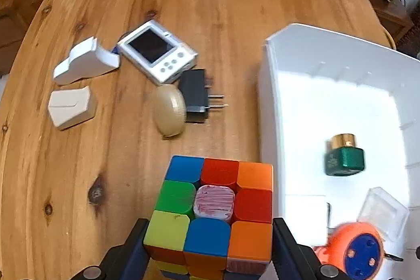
<question>The black plug adapter at pixel <195, 94> to the beige round case at pixel <170, 110>, how far?
(1) 2cm (2) 1cm (3) 4cm</question>
<answer>3</answer>
<question>Say which is more distant from the camera: the beige round case at pixel <170, 110> or the colourful puzzle cube at pixel <213, 209>.
(1) the colourful puzzle cube (2) the beige round case</question>
<answer>2</answer>
<question>I need the actual distance from the wooden table at pixel <110, 12> to the colourful puzzle cube at pixel <213, 209>, not the on-screen one.
(1) 36cm (2) 68cm (3) 19cm</question>
<answer>1</answer>
<question>What's your best estimate of how long the beige round case at pixel <170, 110> is?
(1) 9cm (2) 16cm (3) 5cm</question>
<answer>3</answer>
<question>I want to know how far the wooden table at pixel <110, 12> is from the camera.
(1) 63cm (2) 31cm</question>
<answer>2</answer>
